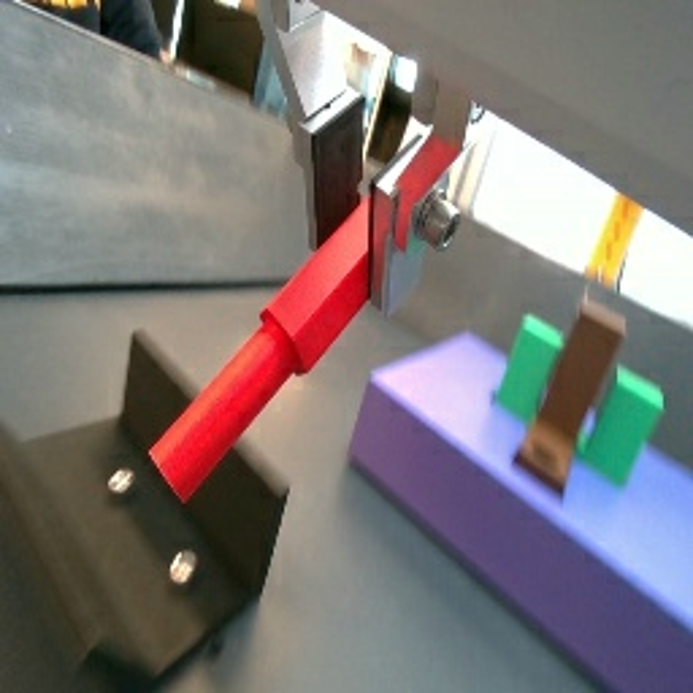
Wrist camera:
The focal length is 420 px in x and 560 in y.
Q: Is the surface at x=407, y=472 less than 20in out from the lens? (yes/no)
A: yes
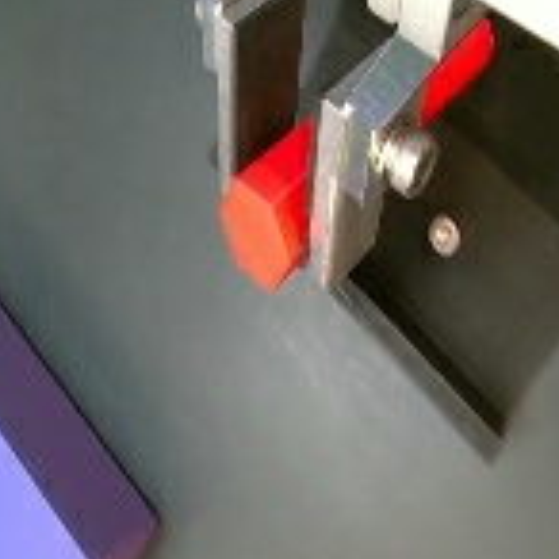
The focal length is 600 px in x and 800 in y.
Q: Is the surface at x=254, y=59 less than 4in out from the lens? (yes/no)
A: no
